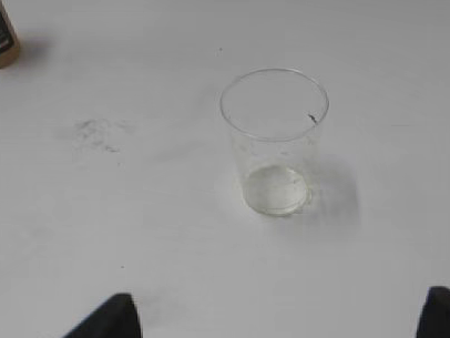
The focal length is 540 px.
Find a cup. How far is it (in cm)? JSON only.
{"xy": [274, 109], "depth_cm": 40.8}
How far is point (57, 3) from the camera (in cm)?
58.3
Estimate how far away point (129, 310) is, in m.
0.11
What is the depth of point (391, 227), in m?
0.41
